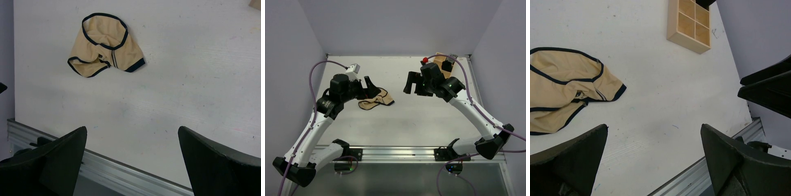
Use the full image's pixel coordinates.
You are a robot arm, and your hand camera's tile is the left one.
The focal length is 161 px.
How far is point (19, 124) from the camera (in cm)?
63.9
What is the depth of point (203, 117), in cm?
36.1
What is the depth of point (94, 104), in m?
0.480
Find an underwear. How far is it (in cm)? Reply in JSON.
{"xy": [104, 47], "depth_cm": 40.2}
